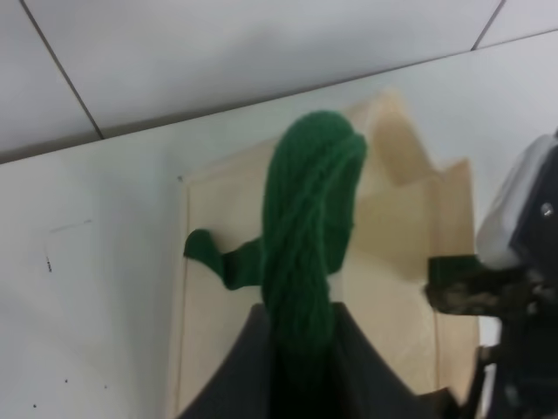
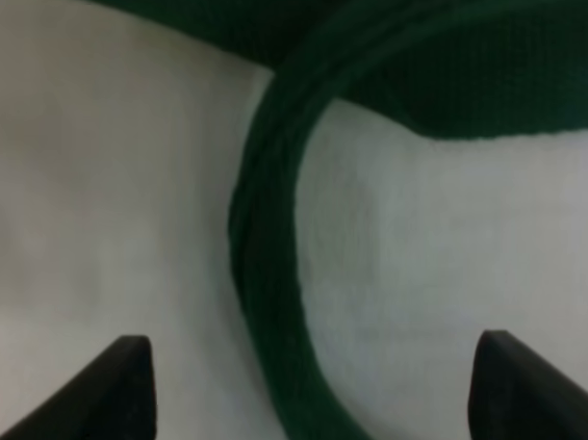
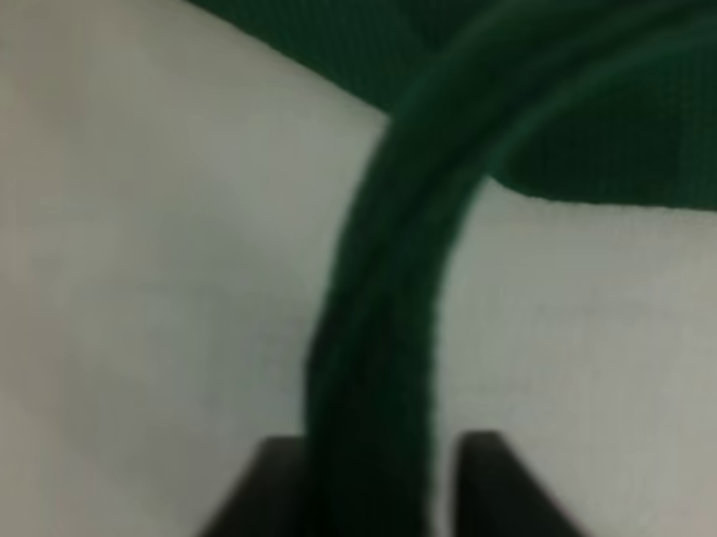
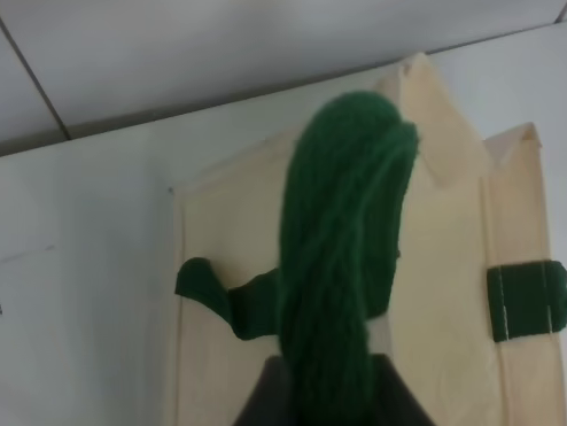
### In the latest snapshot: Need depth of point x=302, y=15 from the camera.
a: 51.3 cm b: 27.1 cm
a

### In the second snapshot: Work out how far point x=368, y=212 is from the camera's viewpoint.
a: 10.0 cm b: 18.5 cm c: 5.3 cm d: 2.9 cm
b

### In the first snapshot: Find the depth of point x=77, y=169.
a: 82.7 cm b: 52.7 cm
b

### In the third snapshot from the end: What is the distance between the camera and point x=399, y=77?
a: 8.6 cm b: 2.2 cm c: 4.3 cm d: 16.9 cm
d

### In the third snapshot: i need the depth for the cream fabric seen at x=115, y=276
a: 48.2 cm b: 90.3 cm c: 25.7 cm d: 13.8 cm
c

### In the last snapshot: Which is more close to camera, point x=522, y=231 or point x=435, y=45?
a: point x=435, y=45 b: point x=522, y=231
b

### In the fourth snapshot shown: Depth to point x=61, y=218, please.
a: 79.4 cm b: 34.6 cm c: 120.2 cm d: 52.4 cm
d

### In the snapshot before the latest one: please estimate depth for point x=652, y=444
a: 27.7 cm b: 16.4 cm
a

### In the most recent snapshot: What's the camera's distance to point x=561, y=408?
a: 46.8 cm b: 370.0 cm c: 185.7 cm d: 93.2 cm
a

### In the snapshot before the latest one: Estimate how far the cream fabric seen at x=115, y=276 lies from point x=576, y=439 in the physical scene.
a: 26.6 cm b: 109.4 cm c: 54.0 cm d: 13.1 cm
d

